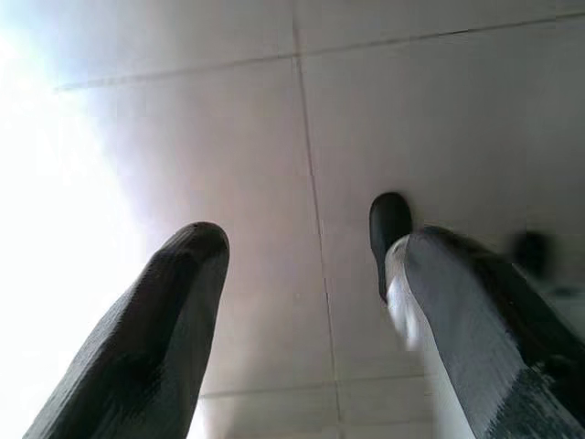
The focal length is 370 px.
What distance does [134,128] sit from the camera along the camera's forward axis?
0.58m

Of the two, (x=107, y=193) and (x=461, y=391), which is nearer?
(x=461, y=391)

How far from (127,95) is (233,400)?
2.021 ft

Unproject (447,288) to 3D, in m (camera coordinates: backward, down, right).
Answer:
(-0.082, 0.015, 0.033)

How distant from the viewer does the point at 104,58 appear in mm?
568

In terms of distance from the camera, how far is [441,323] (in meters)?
0.09

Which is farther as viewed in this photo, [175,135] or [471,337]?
[175,135]

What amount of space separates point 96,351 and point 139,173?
1.940ft

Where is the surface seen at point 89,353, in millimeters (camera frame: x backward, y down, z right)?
(-60, 22, -34)

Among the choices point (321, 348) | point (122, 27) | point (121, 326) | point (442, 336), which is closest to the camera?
point (121, 326)

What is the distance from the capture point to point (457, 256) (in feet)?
0.26

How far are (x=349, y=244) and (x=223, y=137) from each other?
269mm

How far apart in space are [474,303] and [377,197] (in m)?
0.54

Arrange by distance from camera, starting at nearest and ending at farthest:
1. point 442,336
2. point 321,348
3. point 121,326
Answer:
point 121,326, point 442,336, point 321,348

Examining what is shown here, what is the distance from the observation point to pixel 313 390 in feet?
2.42

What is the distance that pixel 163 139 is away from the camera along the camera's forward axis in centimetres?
58.7

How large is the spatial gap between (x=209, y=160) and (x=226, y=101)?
0.10m

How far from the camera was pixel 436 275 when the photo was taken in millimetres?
89

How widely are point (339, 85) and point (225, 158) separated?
212 millimetres

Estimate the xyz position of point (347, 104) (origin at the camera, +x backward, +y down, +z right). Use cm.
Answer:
(-57.2, -17.8, 7.8)

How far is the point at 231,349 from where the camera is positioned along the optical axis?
0.71 m

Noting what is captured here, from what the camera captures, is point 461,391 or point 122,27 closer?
point 461,391

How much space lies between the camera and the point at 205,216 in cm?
60.7
